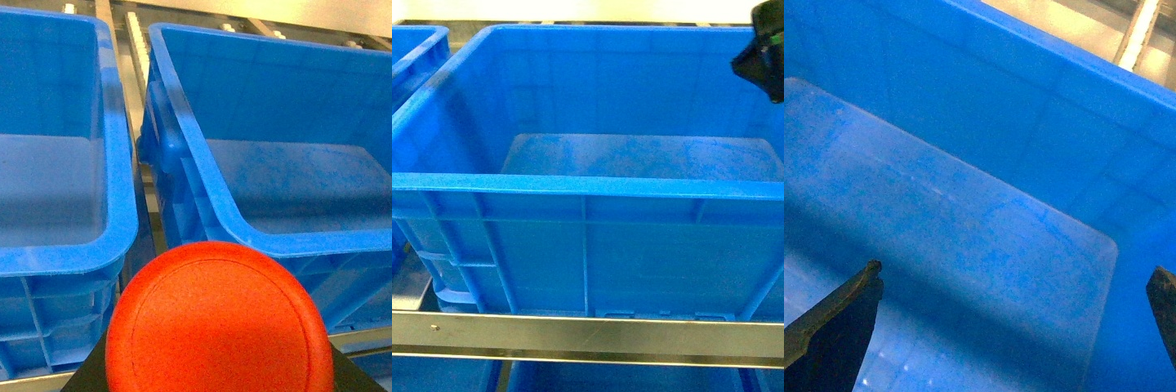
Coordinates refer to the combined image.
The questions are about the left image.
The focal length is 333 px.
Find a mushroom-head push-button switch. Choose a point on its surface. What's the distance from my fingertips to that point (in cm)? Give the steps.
Where the fingertips would meet: pixel (198, 280), depth ≈ 10.0 cm
Mushroom-head push-button switch: pixel (218, 322), depth ≈ 6.6 cm
Ahead = object depth − fingertip depth = 6.6 − 10.0 = -3.4 cm
Right of the fingertips ≈ 0.1 cm
Down from the fingertips ≈ 0.1 cm
Total distance = √(ahead² + right² + down²) = √((-3.4)² + 0.1² + 0.1²) = 3.4 cm
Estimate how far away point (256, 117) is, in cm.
49.3
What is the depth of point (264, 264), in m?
0.064
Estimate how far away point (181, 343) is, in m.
0.065
